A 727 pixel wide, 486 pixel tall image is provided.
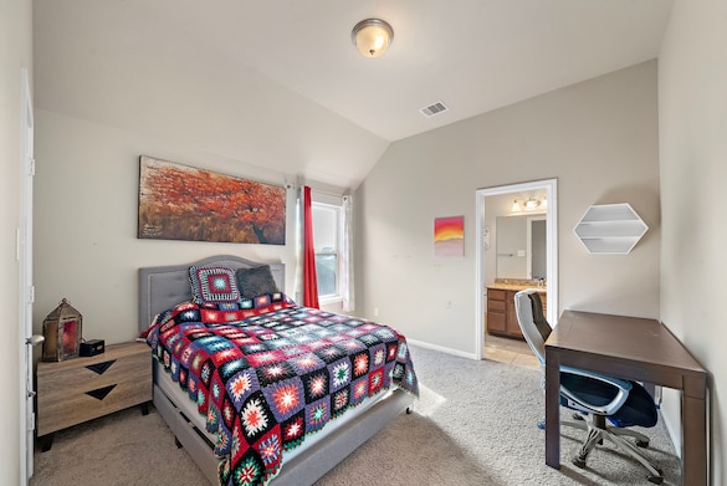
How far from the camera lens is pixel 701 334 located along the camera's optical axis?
57.1 inches

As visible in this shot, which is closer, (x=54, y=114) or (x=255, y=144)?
(x=54, y=114)

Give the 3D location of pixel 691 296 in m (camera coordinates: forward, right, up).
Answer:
(1.60, 1.90, -0.31)

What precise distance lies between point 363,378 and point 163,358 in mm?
1604

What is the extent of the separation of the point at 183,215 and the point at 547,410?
3.55m

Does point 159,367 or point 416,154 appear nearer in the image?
point 159,367

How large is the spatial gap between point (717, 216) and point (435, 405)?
2.19 m

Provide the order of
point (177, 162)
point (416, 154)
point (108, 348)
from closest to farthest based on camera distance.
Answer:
point (108, 348)
point (177, 162)
point (416, 154)

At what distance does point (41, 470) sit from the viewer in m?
1.83

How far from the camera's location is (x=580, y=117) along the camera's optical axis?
2.81 meters

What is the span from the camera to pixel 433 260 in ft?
12.9

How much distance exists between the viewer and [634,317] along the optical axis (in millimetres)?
2457

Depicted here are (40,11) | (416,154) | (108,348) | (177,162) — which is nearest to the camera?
(40,11)

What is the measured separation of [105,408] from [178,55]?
2.75 m

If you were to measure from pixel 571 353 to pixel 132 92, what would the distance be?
3.82m

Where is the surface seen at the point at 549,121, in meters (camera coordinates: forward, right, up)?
(3.00, 1.95, 1.26)

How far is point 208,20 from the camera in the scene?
214cm

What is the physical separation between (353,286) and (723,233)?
3.99 m

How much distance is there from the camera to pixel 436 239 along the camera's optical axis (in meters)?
3.88

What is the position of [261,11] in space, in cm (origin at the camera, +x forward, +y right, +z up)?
(206, -68, 156)

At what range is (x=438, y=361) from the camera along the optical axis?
11.4 ft

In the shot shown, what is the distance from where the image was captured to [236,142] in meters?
3.36

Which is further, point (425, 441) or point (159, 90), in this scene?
point (159, 90)
